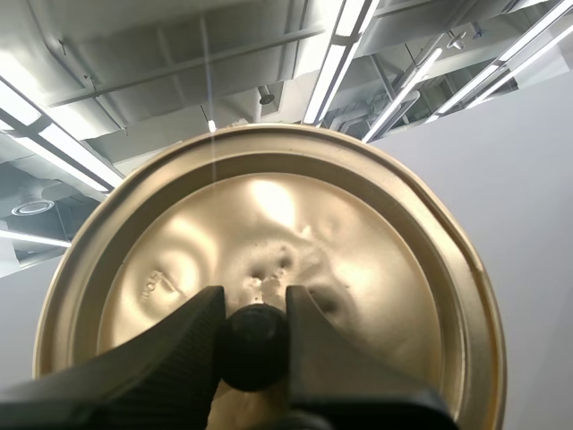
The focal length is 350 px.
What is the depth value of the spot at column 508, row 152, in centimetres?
60.1 cm.

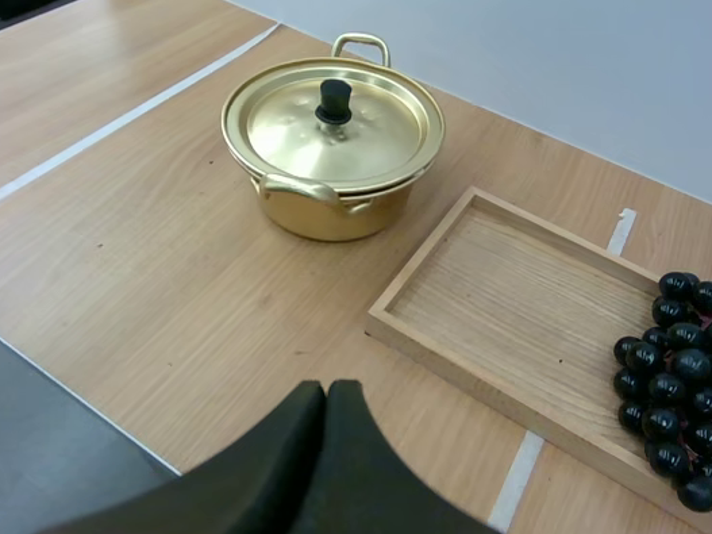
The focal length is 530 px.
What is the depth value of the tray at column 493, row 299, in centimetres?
38.6 cm.

